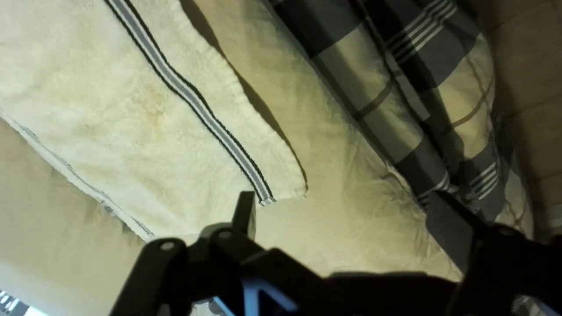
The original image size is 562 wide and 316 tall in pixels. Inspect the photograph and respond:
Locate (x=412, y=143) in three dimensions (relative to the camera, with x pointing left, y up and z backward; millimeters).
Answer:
(-154, 19, -383)

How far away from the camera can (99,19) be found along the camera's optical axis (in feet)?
0.82

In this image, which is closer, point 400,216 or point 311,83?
point 311,83

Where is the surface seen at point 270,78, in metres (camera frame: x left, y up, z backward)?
(0.010, 0.065, -0.260)

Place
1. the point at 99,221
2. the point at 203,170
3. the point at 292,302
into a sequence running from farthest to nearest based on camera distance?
the point at 99,221
the point at 203,170
the point at 292,302

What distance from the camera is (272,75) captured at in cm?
25.9

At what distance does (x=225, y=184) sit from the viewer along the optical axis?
1.029ft

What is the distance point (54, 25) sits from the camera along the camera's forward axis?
26.3 cm

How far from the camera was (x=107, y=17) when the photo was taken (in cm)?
24.8

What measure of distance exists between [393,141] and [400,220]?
0.10 meters

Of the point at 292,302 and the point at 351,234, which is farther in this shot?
the point at 351,234

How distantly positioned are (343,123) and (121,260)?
0.50m

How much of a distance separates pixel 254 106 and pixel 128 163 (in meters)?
0.16

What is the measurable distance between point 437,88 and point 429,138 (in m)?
0.10

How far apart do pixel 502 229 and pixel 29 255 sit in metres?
0.70

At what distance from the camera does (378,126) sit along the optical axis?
14.19 inches

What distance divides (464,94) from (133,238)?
1.954 ft

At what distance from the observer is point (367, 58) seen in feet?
1.14

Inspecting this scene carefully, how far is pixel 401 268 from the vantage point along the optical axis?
1.113 feet

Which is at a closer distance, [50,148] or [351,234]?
[351,234]

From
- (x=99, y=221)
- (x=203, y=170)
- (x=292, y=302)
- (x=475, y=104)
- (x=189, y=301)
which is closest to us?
(x=292, y=302)

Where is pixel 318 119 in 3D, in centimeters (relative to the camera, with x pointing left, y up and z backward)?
(-3.1, 3.5, -27.9)

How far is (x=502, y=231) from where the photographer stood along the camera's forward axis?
0.12 m
